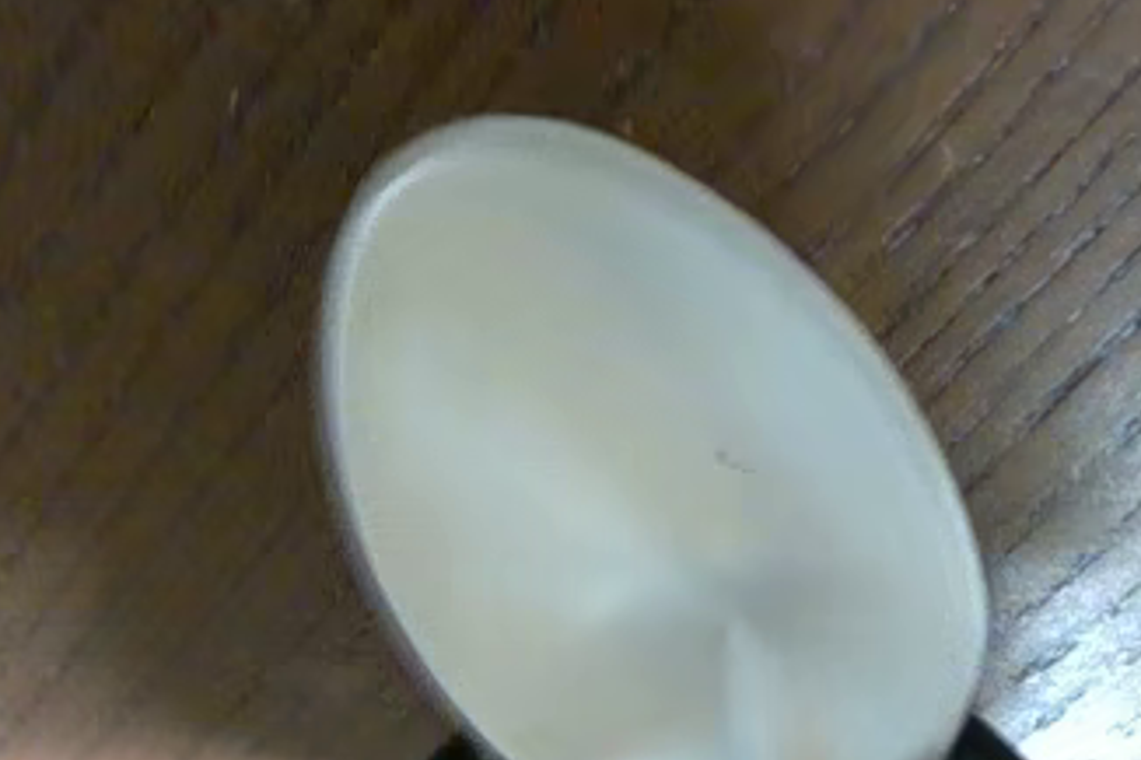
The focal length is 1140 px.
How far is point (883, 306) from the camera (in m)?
0.074
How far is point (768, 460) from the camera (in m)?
0.074
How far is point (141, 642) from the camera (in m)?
0.086
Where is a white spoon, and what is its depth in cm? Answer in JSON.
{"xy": [663, 544], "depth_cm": 7.7}
